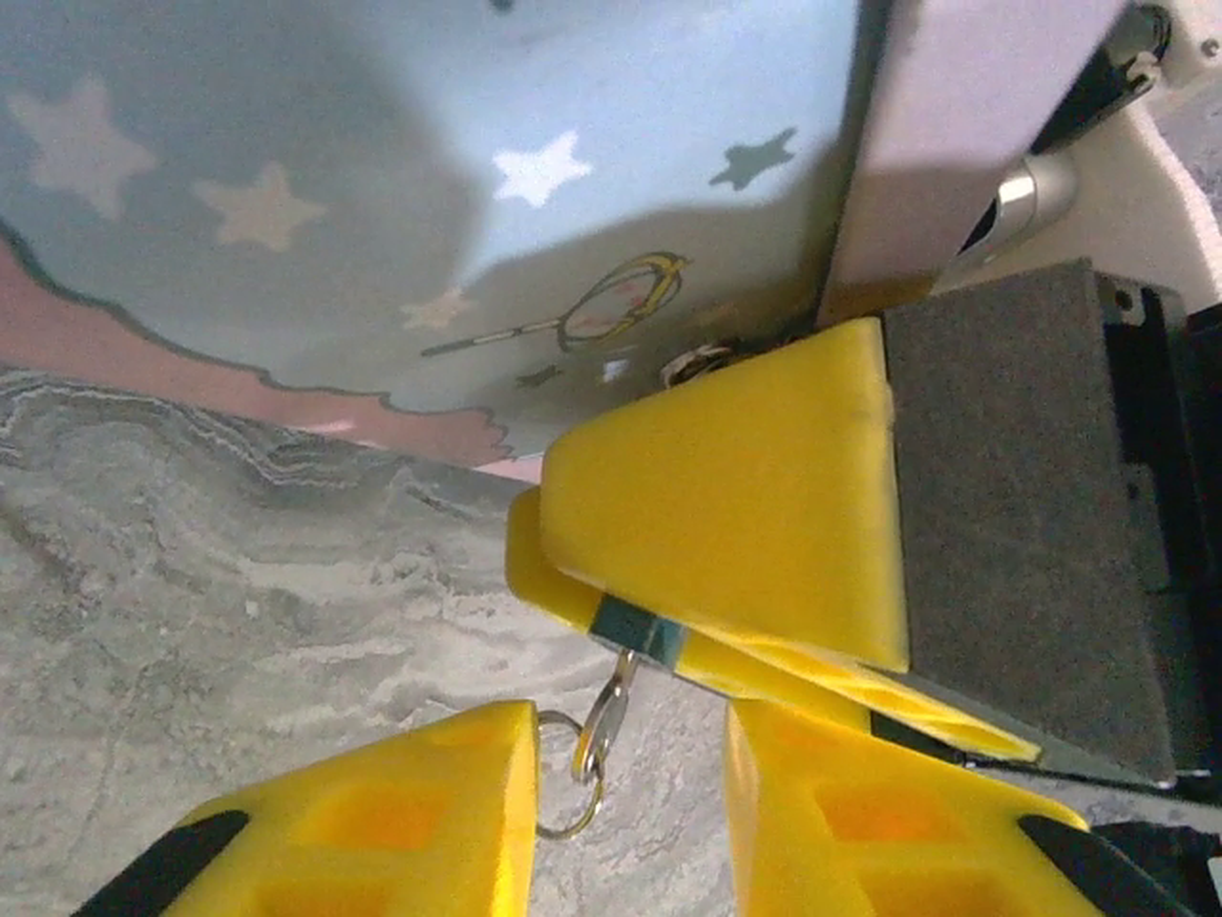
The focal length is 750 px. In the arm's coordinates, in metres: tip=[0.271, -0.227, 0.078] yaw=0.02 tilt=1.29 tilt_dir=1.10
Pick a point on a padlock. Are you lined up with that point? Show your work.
Padlock: at (632, 631)
Where the gripper would land if it went straight down: (630, 741)
Error right in the picture ≈ -0.011 m
Error up in the picture ≈ 0.009 m
Picture right, in the arm's axes = (cos(yaw), sin(yaw)) = (cos(0.02), sin(0.02)) = (1.000, 0.020)
Picture up, in the arm's axes = (-sin(yaw), cos(yaw)) = (-0.020, 1.000)
Move = error right × picture right + error up × picture up = -0.011 × (1.000, 0.020) + 0.009 × (-0.020, 1.000) = (-0.011, 0.009) m
Target = tip + move = (0.271, -0.227) + (-0.011, 0.009) = (0.260, -0.218) m
Length of the move = √((-0.011)² + 0.009²) = 0.014 m
Lined up (within 0.02 m)? 0.014 < 0.02, so yes
